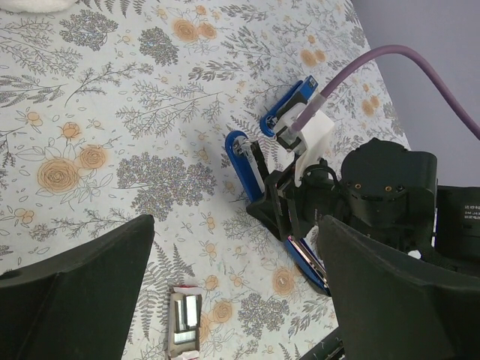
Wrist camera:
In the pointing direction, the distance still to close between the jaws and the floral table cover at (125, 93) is 0.253 m.
